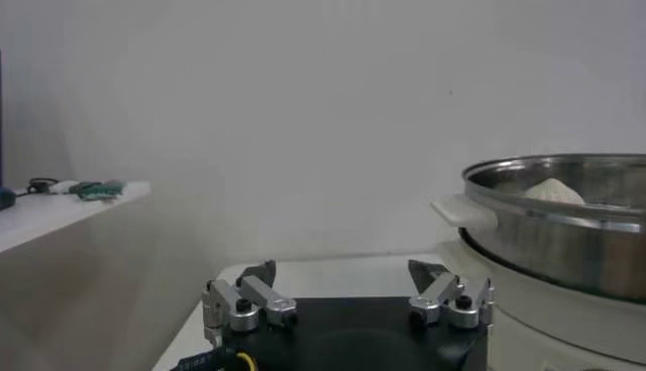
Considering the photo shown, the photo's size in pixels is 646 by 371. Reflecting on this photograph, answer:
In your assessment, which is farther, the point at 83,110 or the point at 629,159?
the point at 83,110

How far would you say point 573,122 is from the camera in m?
0.648

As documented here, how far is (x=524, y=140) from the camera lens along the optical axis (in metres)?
0.657

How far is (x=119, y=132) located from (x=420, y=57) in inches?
24.01

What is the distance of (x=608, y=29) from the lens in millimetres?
605

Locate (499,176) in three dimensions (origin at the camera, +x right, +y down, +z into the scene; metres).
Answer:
(0.241, -0.016, 0.460)

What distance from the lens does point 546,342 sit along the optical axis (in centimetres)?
29.6

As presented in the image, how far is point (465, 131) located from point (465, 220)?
1.253ft

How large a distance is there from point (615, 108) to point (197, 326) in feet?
2.823

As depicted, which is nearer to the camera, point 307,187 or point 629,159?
point 629,159

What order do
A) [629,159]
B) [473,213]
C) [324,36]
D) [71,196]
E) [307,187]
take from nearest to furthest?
[473,213] < [629,159] < [71,196] < [324,36] < [307,187]

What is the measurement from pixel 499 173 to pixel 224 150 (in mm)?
497

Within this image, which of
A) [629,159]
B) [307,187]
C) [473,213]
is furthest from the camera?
[307,187]

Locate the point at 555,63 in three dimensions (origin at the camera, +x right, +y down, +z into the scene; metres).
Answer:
(0.433, -0.237, 0.619)

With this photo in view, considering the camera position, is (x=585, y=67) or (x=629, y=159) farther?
(x=585, y=67)

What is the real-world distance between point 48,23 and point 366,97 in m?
0.615

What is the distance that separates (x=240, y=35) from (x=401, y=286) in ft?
1.788

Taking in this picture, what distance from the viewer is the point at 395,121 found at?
2.131 feet

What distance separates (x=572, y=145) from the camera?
0.660 m

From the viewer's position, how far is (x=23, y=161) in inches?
26.80

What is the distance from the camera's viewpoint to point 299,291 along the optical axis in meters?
0.593

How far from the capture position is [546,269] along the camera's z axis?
280 mm

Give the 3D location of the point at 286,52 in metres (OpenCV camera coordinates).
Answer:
(-0.075, -0.255, 0.621)
